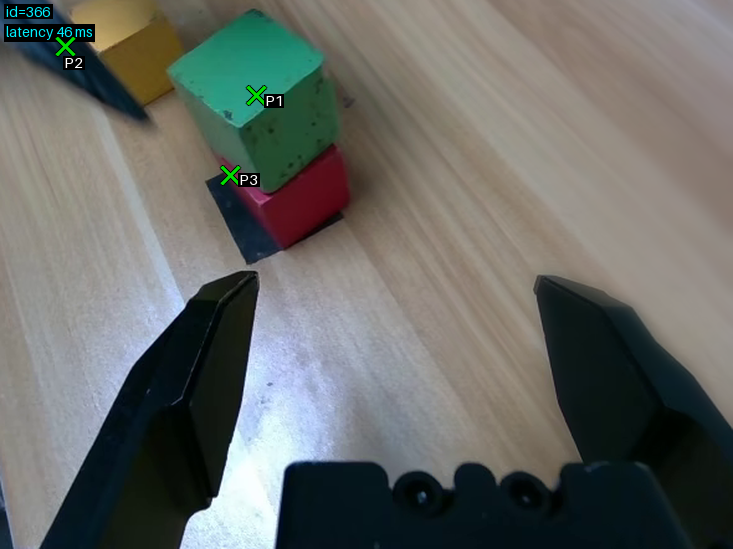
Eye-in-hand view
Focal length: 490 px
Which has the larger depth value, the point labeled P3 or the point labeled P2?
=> the point labeled P3
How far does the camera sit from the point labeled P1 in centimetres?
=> 16.1 cm
